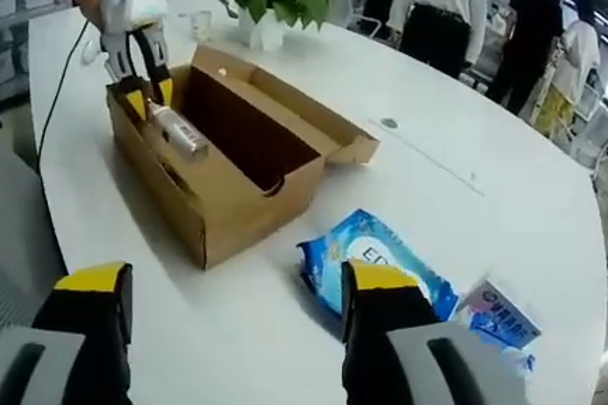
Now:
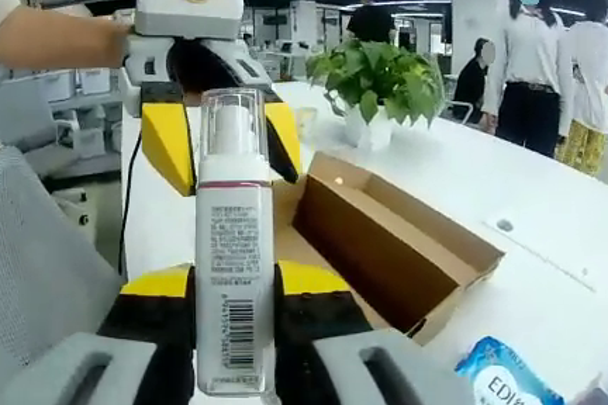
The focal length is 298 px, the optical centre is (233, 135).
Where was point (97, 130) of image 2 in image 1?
[6, 53]
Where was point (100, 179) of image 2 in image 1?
[11, 103]
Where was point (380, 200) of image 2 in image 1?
[263, 89]
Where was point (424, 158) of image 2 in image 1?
[314, 58]
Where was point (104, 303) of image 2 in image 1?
[23, 195]
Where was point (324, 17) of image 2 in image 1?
out of view
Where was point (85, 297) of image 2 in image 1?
[6, 190]
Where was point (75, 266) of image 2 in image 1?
out of view
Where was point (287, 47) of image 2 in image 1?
out of view
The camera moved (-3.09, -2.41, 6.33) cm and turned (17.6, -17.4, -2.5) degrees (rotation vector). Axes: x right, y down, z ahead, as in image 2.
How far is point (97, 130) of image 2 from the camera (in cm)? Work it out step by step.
Same point in image 1: (6, 53)
Lens distortion: too large to triangulate
Depth by eye ≈ 237.9 cm
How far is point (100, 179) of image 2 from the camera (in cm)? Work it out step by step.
Same point in image 1: (11, 103)
Lens distortion: too large to triangulate
Depth by eye ≈ 236.7 cm
